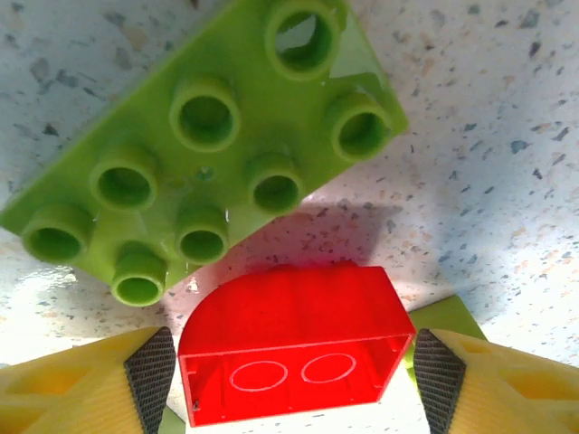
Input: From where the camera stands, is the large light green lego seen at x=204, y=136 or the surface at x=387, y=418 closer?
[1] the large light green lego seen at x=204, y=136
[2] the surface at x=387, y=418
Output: 1
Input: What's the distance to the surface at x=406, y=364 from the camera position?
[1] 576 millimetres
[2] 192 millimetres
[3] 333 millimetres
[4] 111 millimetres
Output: 4
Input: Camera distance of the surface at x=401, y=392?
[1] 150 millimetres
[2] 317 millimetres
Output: 1
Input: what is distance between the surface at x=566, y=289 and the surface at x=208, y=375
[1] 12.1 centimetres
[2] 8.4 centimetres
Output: 1
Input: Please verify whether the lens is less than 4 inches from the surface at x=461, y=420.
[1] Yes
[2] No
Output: 1
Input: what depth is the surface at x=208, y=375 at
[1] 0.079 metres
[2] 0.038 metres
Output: 1
